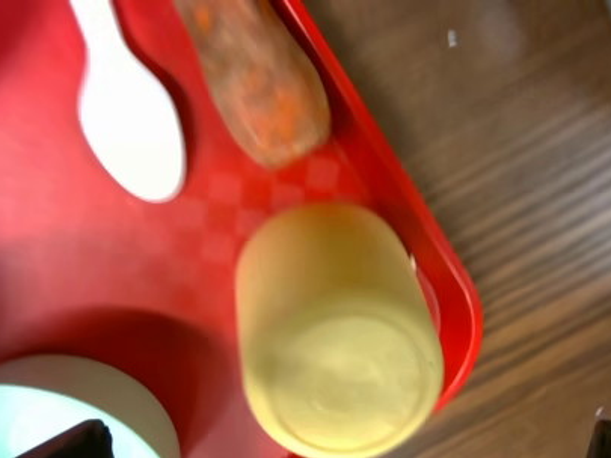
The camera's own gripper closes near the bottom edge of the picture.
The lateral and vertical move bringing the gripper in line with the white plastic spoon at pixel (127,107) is 0.08 m to the left and 0.05 m up.
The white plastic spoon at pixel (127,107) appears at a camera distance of 0.17 m.
